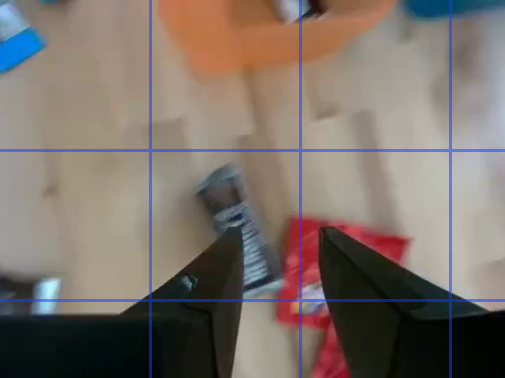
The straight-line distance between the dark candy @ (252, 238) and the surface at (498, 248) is 7.3 inches.
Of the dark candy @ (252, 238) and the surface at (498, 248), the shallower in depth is the dark candy @ (252, 238).
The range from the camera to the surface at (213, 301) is 2.4 inches.
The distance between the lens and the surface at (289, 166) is 9.2 inches.
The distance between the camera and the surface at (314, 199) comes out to 9.3 inches.
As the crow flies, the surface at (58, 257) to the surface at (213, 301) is 7.6 inches.
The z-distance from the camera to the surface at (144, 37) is 8.9 inches.
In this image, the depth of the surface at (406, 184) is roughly 9.6 inches.
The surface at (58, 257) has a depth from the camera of 8.5 inches.
